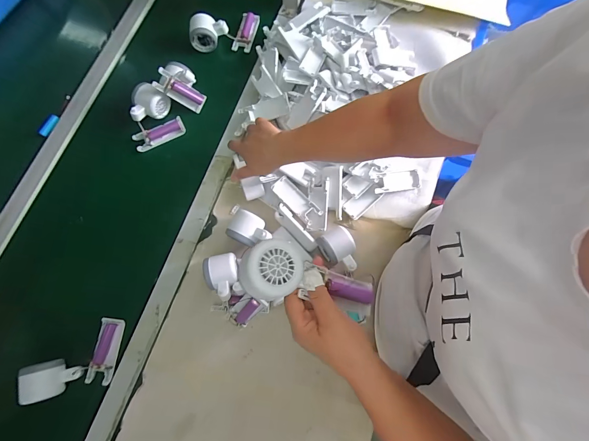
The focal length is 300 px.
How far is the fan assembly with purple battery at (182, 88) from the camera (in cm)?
61.4
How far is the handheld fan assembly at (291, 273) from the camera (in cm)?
32.3
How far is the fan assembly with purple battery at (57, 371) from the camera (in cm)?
49.4
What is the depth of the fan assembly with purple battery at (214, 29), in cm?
67.9
